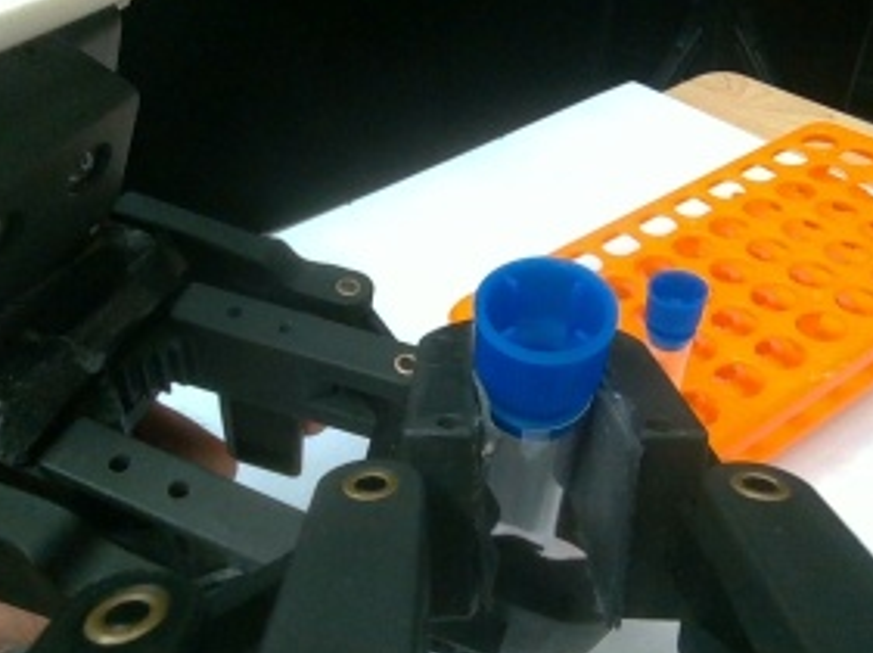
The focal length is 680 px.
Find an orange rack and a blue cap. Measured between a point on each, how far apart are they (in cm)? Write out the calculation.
Orange rack: pixel (855, 244), depth: about 28.9 cm
Blue cap: pixel (675, 290), depth: about 18.4 cm
Offset in the image plane: about 11.5 cm
Depth offset = 28.9 - 18.4 = 10.5 cm
Total distance = sqrt(offset in the image plane^2 + depth offset^2) = sqrt(11.5^2 + 10.5^2) = 15.6 cm
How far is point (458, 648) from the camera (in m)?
0.109
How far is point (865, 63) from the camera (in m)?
1.294
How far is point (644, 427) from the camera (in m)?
0.074
